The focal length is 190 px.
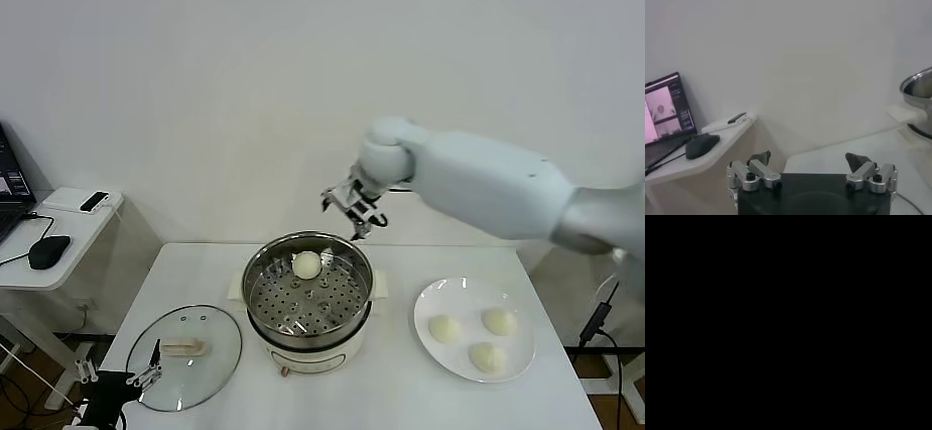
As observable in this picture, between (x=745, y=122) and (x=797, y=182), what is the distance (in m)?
0.54

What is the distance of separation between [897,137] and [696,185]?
2.922 ft

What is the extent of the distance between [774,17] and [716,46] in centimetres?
23.7

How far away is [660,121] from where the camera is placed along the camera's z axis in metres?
0.80

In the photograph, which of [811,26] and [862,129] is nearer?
[811,26]

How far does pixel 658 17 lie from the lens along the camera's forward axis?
2.379 feet

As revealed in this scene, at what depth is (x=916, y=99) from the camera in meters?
0.32

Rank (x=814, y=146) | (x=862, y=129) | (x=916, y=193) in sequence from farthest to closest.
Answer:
(x=814, y=146) → (x=862, y=129) → (x=916, y=193)

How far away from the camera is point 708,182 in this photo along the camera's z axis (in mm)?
895

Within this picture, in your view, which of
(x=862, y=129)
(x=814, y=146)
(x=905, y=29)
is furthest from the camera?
(x=814, y=146)

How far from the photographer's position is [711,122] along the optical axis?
802 mm

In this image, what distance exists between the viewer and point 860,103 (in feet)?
2.20

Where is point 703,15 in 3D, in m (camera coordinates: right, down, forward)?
(-0.297, -0.323, 0.693)

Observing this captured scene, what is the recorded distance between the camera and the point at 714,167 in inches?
34.06

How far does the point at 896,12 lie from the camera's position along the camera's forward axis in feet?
1.89

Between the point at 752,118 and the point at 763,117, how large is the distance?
4.8 centimetres

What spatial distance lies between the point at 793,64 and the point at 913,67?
1.325 ft

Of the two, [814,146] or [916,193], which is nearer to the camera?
[916,193]

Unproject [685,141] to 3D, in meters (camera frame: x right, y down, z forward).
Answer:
(-0.365, 0.120, 0.706)

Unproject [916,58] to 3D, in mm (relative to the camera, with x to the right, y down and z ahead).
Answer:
(420, -160, 600)

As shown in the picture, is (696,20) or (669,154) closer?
(669,154)

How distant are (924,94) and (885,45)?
0.837 feet

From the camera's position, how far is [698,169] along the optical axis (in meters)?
0.44
